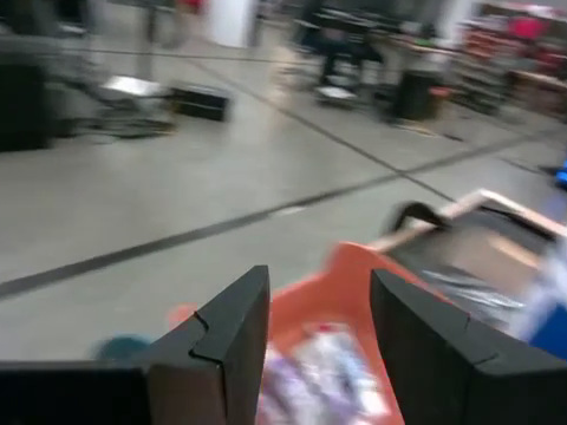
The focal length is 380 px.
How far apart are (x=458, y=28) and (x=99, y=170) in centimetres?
464.8

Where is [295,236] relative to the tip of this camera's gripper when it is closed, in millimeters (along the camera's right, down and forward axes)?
(54, 105, 1876)

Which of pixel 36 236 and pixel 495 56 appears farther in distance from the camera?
pixel 495 56

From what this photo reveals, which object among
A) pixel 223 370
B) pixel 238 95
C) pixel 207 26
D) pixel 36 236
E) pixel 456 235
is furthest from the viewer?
pixel 207 26

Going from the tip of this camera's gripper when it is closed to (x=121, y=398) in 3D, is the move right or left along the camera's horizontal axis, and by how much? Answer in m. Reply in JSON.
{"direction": "left", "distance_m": 0.026}

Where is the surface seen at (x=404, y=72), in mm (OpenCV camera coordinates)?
(1271, -1469, 4004)

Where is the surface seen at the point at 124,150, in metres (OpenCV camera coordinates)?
(-0.986, -0.385, 2.378)

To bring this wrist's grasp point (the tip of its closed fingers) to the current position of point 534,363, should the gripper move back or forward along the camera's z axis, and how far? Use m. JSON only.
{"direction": "back", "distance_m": 0.052}

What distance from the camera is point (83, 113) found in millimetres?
2646

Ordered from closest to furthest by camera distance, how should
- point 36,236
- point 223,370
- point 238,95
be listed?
point 223,370, point 36,236, point 238,95

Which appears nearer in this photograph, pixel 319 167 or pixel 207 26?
pixel 319 167

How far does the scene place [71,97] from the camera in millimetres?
2801

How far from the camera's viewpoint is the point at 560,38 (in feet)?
14.286

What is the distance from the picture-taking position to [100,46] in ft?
12.289

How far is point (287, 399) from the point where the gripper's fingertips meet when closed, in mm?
198

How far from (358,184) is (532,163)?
7.866 feet

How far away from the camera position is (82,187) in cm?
195.0

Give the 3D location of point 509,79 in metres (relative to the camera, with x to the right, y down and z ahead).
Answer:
(2.838, -1.667, 4.754)

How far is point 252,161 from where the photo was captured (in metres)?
2.641

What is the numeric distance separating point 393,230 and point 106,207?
1.638 metres

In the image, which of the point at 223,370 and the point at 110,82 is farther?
the point at 110,82

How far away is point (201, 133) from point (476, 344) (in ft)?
9.613

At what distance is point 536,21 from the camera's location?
4.432 meters

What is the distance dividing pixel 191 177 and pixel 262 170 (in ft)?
1.664

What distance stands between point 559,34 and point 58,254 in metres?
5.429

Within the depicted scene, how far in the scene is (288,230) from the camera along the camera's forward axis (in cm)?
201.6

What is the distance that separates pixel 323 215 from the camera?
7.305 ft
